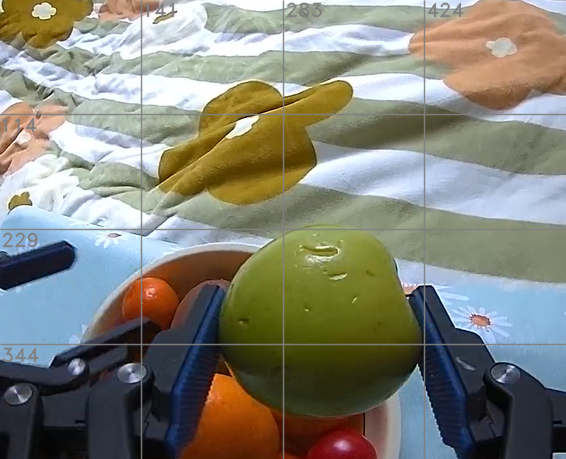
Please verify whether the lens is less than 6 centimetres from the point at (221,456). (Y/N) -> N
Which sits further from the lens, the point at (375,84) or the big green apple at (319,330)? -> the point at (375,84)
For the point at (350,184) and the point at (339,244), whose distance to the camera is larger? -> the point at (350,184)
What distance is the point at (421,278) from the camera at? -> ~40.0 centimetres
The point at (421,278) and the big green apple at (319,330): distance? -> ~34.0 centimetres
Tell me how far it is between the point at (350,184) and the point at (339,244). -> ~38.6 centimetres
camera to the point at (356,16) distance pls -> ~62.0 centimetres
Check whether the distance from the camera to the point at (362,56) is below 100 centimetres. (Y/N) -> Y
